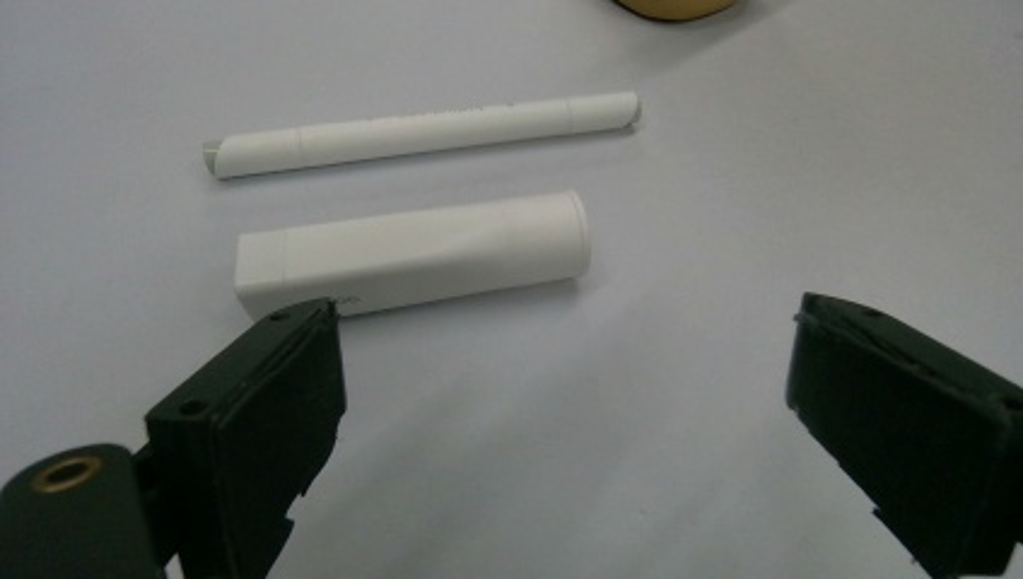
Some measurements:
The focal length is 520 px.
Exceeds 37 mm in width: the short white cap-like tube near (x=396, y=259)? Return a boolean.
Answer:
False
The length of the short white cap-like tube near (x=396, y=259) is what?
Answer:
8.6 cm
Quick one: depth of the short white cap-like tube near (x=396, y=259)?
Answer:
12.7 cm
